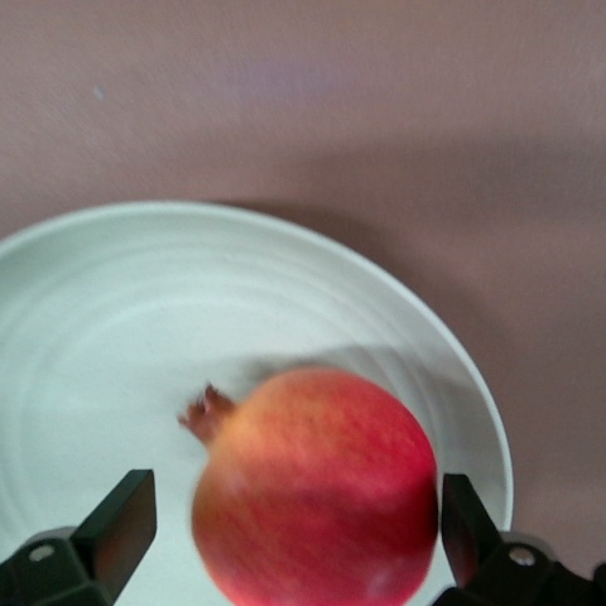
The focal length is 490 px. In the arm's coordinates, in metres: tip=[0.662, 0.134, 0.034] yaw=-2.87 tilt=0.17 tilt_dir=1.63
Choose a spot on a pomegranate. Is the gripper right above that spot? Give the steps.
Pomegranate: at (318, 486)
Going straight down, the gripper lands at: (303, 482)
Error right in the picture ~ 0.007 m
Error up in the picture ~ 0.022 m
Picture right, in the arm's axes = (cos(yaw), sin(yaw)) = (cos(-2.87), sin(-2.87)) = (-0.963, -0.268)
Picture up, in the arm's axes = (-sin(yaw), cos(yaw)) = (0.268, -0.963)
Move = error right * picture right + error up * picture up = 0.007 * (-0.963, -0.268) + 0.022 * (0.268, -0.963) = (-0.001, -0.023) m
New position = tip + move = (0.662, 0.134) + (-0.001, -0.023) = (0.661, 0.111) m
Length of the move = sqrt((-0.001)**2 + (-0.023)**2) = 0.023 m
Lined up (within 0.02 m)? 0.023 >= 0.02, so no
